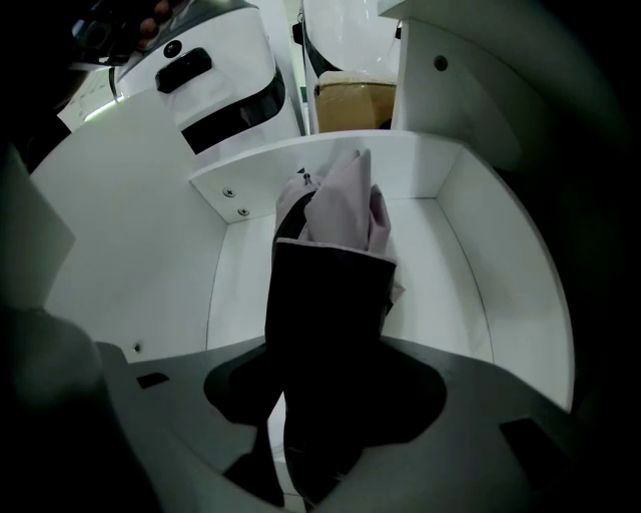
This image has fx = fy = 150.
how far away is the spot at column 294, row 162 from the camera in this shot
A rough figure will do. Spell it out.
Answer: Twelve centimetres
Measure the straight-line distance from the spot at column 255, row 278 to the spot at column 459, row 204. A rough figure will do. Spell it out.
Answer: Twenty-three centimetres
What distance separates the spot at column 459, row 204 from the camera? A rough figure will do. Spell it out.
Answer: Thirteen centimetres
